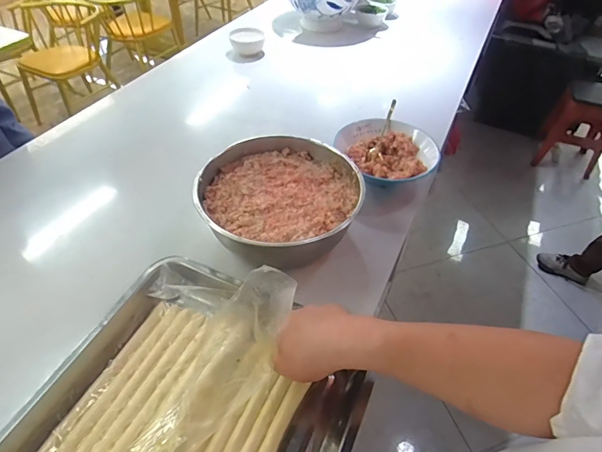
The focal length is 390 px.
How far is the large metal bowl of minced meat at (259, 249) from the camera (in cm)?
63.8
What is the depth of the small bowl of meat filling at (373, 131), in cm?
76.9
